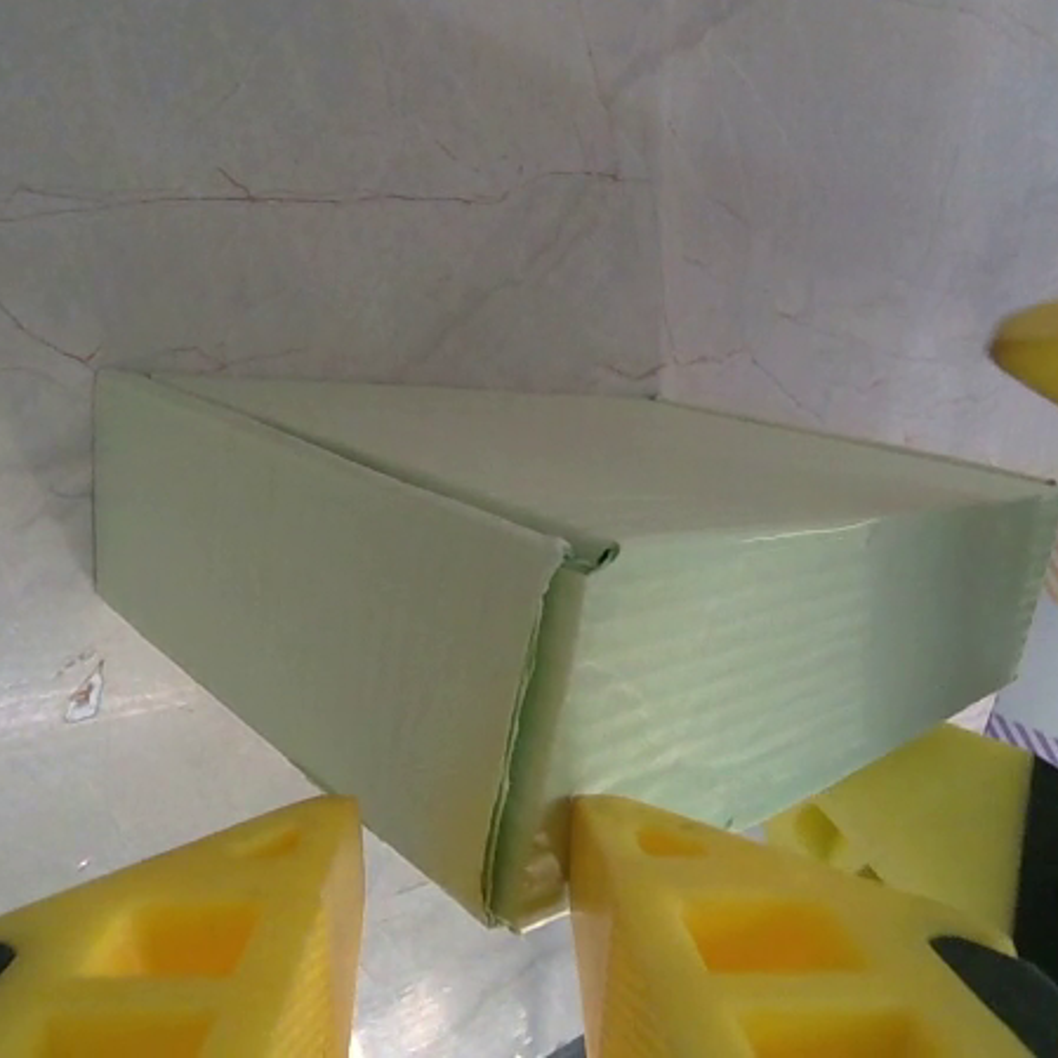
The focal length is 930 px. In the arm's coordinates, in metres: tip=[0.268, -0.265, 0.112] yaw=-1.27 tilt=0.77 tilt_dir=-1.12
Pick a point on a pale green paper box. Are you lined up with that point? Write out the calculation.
Pale green paper box: at (484, 604)
Spot straight below the gripper: (461, 842)
Error right in the picture ≈ 0.004 m
Error up in the picture ≈ 0.025 m
Picture right, in the arm's axes = (cos(yaw), sin(yaw)) = (cos(-1.27), sin(-1.27)) = (0.296, -0.955)
Picture up, in the arm's axes = (-sin(yaw), cos(yaw)) = (0.955, 0.296)
Move = error right × picture right + error up × picture up = 0.004 × (0.296, -0.955) + 0.025 × (0.955, 0.296) = (0.025, 0.004) m
New position = tip + move = (0.268, -0.265) + (0.025, 0.004) = (0.293, -0.261) m
Length of the move = √(0.025² + 0.004²) = 0.025 m
Lined up (within 0.02 m)? 0.025 ≥ 0.02, so no
